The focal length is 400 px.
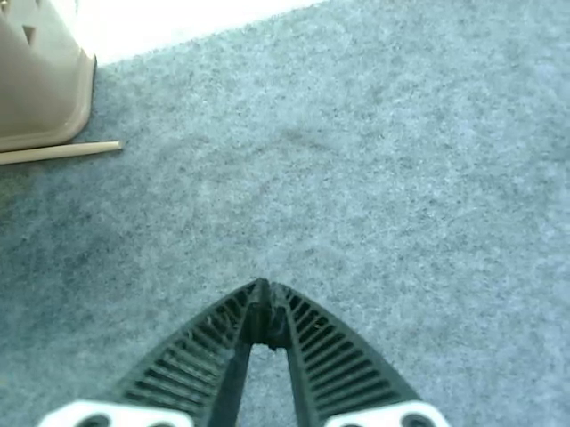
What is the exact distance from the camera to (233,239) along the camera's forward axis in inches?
7.01

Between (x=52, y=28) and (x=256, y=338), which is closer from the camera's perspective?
(x=256, y=338)

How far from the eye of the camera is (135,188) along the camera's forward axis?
19.1cm

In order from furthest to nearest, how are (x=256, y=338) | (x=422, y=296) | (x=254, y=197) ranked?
(x=254, y=197) → (x=422, y=296) → (x=256, y=338)

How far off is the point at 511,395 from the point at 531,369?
0.013m

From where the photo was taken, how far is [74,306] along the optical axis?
0.169 meters

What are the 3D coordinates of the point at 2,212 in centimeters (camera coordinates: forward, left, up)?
(19.0, 13.8, 0.1)

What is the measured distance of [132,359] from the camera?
0.160m

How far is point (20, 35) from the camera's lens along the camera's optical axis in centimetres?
16.4

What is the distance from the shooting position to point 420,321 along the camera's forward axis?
160 millimetres

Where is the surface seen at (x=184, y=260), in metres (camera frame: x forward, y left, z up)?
(0.175, 0.048, -0.020)

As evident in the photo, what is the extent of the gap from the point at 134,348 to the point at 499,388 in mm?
141

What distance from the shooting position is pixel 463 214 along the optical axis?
17.8 centimetres

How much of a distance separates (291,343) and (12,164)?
0.598 feet

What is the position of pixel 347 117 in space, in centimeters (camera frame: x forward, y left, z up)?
(20.3, -2.7, 4.9)

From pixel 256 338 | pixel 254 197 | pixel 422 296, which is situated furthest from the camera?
pixel 254 197

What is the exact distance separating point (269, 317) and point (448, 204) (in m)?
0.106

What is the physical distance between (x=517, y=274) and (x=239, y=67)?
0.170 m

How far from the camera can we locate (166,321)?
165mm

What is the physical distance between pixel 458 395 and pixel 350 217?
8.1 cm

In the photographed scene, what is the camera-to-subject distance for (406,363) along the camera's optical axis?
6.05 inches

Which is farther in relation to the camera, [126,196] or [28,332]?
[126,196]

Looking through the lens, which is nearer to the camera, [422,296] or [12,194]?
[422,296]
